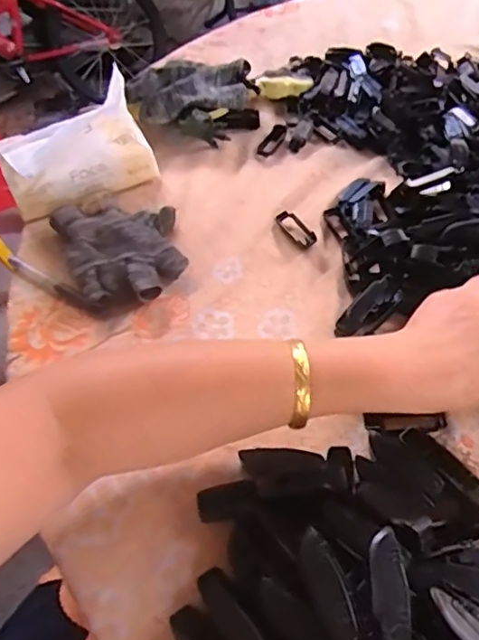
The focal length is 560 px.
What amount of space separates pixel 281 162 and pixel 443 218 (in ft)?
0.656

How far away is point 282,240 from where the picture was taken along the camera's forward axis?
504 mm

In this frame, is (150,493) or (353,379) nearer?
(353,379)

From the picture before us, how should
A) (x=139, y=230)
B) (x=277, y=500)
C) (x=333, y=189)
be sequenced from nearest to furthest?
(x=277, y=500), (x=139, y=230), (x=333, y=189)

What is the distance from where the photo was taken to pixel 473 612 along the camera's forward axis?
28.8cm

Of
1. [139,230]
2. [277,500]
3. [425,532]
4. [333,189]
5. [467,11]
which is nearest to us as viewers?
[425,532]

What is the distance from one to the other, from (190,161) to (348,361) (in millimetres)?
351

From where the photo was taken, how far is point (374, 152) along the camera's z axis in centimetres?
59.0

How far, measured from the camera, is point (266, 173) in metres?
0.570

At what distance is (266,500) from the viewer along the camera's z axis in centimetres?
33.8

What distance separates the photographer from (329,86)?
633 mm

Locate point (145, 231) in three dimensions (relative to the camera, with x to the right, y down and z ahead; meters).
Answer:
(-0.081, -0.078, 0.490)

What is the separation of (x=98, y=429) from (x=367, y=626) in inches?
6.67

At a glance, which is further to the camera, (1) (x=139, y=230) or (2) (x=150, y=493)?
(1) (x=139, y=230)

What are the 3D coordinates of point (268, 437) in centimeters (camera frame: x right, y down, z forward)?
(2.0, 7.9, 38.2)

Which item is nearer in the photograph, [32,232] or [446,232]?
[446,232]

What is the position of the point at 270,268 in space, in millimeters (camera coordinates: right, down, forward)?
(28, -46, 486)

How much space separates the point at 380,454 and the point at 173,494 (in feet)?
0.445

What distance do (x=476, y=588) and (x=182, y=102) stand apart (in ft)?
1.656

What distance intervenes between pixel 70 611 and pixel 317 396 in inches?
14.91

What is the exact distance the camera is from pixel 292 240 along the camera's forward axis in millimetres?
501

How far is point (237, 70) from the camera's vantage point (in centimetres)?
60.0

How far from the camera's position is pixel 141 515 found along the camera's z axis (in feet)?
1.174
